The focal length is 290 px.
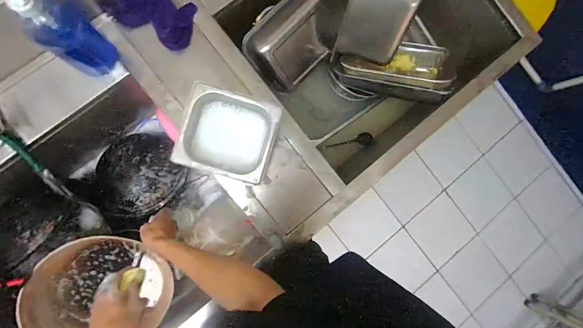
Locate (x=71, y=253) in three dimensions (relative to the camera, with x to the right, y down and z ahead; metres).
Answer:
(-0.539, 0.220, 0.712)

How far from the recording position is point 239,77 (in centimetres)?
67.9

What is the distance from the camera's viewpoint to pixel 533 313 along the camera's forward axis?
4.864 feet

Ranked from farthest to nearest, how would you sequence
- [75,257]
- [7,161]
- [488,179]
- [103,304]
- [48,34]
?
1. [488,179]
2. [75,257]
3. [7,161]
4. [48,34]
5. [103,304]

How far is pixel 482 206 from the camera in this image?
68.60 inches

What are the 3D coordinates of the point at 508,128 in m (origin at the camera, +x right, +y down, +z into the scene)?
(1.245, -0.203, 1.664)

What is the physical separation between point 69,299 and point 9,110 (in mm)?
468

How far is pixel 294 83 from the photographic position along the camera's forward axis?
80.5 cm

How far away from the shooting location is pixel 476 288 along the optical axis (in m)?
1.565

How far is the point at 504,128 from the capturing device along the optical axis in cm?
168.8

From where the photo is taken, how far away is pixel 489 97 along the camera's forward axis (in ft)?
5.782

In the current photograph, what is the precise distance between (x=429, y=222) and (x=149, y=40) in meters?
1.610

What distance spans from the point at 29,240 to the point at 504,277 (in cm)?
191.0

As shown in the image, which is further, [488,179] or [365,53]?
[488,179]

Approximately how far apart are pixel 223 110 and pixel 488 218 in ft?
5.713

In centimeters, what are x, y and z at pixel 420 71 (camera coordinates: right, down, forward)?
(38.1, -27.6, 86.2)

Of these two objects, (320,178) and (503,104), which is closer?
(320,178)

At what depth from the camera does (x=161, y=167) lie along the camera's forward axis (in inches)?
30.89

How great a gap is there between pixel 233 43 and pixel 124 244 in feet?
1.958

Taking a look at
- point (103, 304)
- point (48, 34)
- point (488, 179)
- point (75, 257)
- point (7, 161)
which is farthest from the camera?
point (488, 179)

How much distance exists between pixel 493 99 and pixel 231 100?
1.785 meters

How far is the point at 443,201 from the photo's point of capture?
162.2 centimetres

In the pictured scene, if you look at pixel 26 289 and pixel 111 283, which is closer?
pixel 111 283
